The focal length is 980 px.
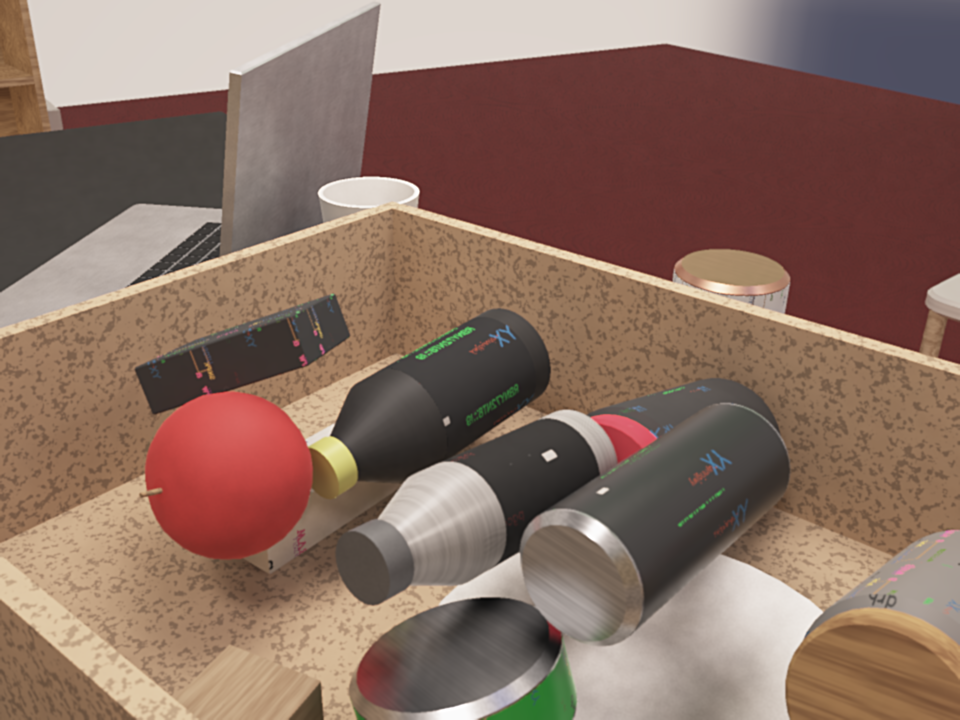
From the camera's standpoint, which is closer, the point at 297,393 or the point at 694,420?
the point at 694,420

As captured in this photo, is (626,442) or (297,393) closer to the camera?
(626,442)

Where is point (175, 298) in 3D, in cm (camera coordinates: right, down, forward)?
(-18.2, -3.7, 58.4)

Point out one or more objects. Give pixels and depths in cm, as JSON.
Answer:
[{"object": "bottle", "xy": [472, 508], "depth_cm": 38.6}, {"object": "box", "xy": [243, 354], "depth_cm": 47.3}]

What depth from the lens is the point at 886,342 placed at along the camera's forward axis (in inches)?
95.59

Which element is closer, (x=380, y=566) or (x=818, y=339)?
(x=380, y=566)

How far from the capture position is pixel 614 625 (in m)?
0.342

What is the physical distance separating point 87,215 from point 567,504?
2.809ft

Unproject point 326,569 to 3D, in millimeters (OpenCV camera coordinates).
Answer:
(-83, 113, 527)

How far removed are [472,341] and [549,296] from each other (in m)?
0.098

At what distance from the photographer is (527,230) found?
3.130m

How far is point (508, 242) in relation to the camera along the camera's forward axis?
0.647m

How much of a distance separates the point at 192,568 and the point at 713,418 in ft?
0.947

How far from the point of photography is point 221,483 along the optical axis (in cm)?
43.9

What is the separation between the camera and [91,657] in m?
0.306

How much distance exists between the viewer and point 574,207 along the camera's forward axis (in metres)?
3.348

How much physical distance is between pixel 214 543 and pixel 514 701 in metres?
0.174

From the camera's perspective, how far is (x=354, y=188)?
0.793 metres
